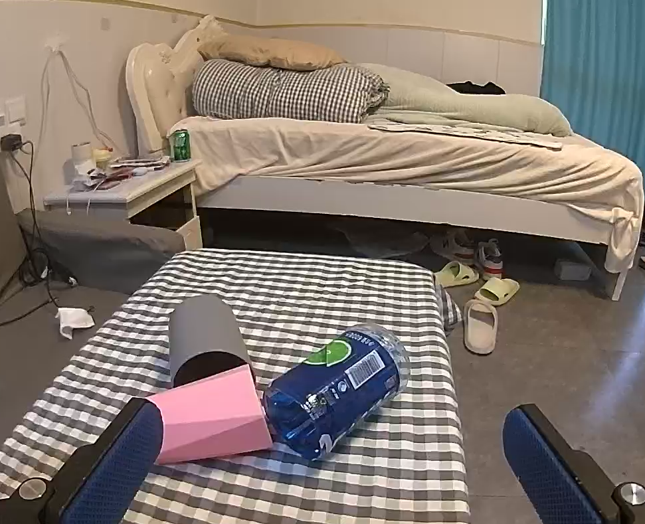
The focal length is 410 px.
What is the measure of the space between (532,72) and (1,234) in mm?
3144

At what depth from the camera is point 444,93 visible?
73.30 inches

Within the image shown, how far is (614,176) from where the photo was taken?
1267 mm

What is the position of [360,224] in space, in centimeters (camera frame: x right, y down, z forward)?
(18.6, -18.4, 201.5)

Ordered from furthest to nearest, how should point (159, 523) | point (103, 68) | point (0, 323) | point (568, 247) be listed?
point (568, 247) → point (103, 68) → point (0, 323) → point (159, 523)

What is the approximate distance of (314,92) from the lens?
161.0 centimetres

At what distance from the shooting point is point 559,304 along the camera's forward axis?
1.441 m

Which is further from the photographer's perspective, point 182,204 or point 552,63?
point 552,63

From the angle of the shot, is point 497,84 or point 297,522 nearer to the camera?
point 297,522

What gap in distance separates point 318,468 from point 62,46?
154.4cm

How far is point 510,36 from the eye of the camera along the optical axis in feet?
7.867

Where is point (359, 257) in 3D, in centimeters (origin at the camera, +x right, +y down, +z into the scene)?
(16.1, -2.1, 181.3)

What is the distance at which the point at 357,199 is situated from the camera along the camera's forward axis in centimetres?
153.0

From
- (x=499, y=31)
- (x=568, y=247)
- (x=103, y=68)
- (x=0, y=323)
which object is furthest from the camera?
(x=499, y=31)

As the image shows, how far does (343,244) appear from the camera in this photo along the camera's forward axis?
1931mm

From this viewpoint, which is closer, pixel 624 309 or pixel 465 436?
pixel 465 436

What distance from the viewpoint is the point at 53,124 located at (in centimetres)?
114.8

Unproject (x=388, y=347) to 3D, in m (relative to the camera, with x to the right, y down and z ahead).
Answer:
(0.053, 0.068, 0.320)

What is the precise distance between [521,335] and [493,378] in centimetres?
28.2

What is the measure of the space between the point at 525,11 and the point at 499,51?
1.343 ft

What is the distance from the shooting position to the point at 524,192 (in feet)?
4.546

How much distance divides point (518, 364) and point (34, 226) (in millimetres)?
1476

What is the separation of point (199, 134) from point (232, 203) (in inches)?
12.68
